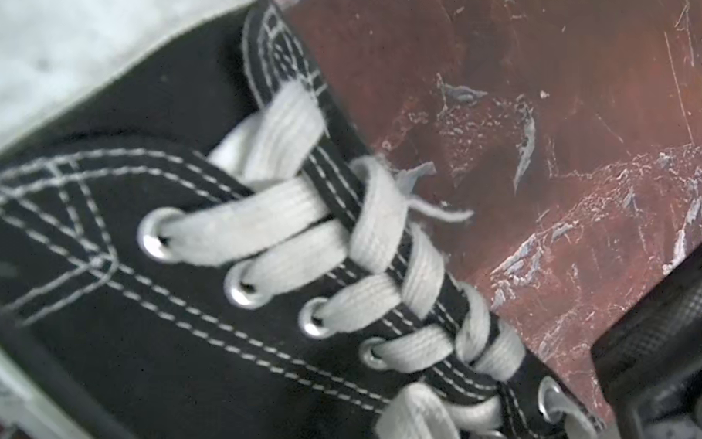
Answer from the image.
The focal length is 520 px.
[INFO] depth diff the surface at (x=654, y=114) - the surface at (x=182, y=230): 15.0 centimetres
[INFO] sensor-to-surface at (x=513, y=427) distance: 10.8 centimetres
[INFO] the surface at (x=266, y=342) to the surface at (x=182, y=230) dist: 2.8 centimetres
[INFO] closest between the surface at (x=53, y=15) and the surface at (x=429, y=226): the surface at (x=53, y=15)
[INFO] the surface at (x=42, y=317) camera depth: 9.7 centimetres
[INFO] the surface at (x=266, y=342) observed depth: 11.2 centimetres
[INFO] real distance the surface at (x=429, y=226) to the surface at (x=53, y=15): 11.0 centimetres
